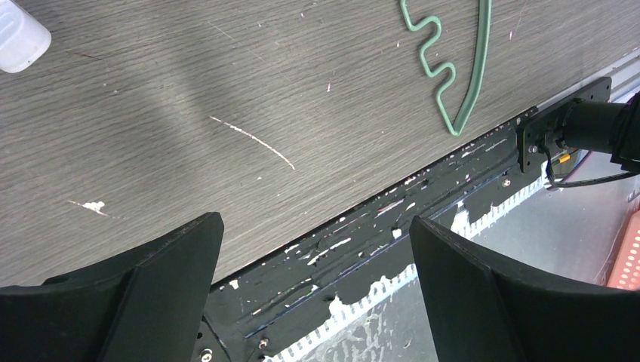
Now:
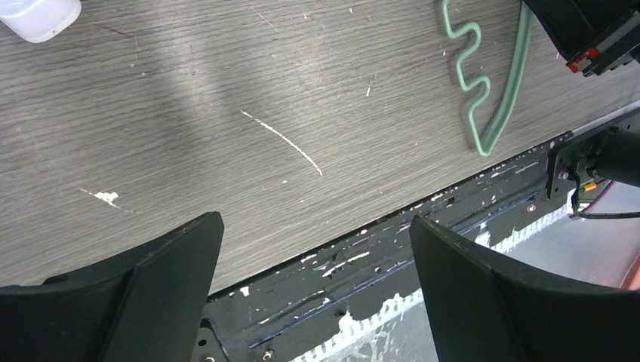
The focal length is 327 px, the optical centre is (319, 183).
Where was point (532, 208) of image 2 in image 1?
[507, 183]
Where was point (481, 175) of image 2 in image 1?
[451, 156]
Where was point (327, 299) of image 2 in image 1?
[314, 286]
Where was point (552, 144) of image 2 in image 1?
[519, 120]
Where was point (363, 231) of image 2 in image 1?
[341, 218]
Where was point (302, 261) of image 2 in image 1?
[285, 251]
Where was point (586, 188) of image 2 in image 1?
[561, 159]
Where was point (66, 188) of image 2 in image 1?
[55, 201]
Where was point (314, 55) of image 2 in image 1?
[272, 59]
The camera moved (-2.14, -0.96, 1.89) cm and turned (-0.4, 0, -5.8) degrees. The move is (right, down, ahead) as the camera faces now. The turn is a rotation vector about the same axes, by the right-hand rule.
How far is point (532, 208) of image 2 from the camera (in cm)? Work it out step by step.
In image 1: (507, 183)
Lens distortion: small
Without the rotation = (507, 183) rotated by (0.4, 0, 5.8) degrees = (506, 200)
Disparity in x = 506 - 532 = -26 px
Pixels from centre = 506 - 319 = 187 px
Depth = (focal length × move right - pixels from centre × move ahead) / disparity = (327 × (-2.14) - 187 × 1.89) / (-26) = (-699.78 - 353.43) / (-26) = -1053.21 / (-26) = 40.5 cm
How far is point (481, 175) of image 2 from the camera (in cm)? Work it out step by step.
In image 1: (451, 156)
Lens distortion: small
Without the rotation = (451, 156) rotated by (0.4, 0, 5.8) degrees = (453, 167)
Disparity in x = 453 - 481 = -28 px
Pixels from centre = 453 - 319 = 134 px
Depth = (focal length × move right - pixels from centre × move ahead) / disparity = (327 × (-2.14) - 134 × 1.89) / (-28) = (-699.78 - 253.26) / (-28) = -953.04 / (-28) = 34.0 cm
